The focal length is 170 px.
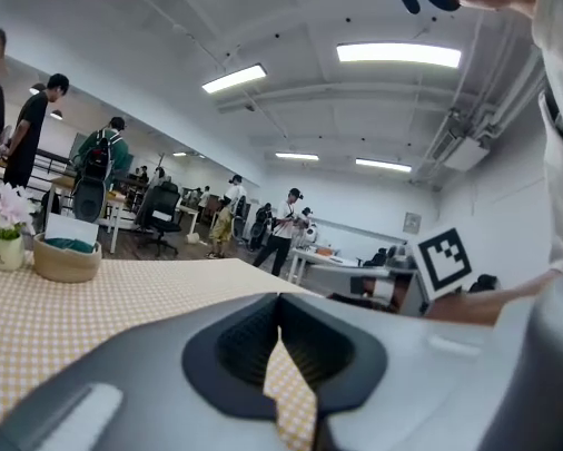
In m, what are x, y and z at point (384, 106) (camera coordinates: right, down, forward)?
(1.797, -1.990, 2.220)

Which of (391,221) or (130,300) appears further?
(391,221)

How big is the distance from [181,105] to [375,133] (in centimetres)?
412.6

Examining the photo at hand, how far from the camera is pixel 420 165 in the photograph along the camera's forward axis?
2817mm

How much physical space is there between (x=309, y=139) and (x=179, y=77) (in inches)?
131.92

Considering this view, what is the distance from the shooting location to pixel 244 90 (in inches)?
83.53

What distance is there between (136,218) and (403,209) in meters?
6.103

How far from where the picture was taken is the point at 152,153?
170.98 inches

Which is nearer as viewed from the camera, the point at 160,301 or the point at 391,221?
the point at 160,301

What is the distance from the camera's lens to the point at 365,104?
2.259 m

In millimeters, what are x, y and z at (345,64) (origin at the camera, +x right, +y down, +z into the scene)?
(978, -2331, 1746)

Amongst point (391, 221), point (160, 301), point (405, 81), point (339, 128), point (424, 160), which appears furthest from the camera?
point (391, 221)

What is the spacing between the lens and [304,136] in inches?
154.12

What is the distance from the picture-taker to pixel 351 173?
4515mm

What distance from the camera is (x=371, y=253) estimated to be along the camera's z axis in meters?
4.357

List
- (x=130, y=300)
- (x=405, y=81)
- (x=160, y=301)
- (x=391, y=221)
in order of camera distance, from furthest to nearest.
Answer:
1. (x=391, y=221)
2. (x=405, y=81)
3. (x=160, y=301)
4. (x=130, y=300)

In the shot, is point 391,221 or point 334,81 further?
point 391,221

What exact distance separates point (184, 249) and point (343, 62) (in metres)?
4.070

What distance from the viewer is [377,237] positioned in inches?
168.79

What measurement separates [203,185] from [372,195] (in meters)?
5.356

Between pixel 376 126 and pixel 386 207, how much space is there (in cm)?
225.5

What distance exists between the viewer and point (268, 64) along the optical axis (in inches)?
82.08

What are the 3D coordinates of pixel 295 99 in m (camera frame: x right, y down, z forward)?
(0.278, -2.298, 2.593)
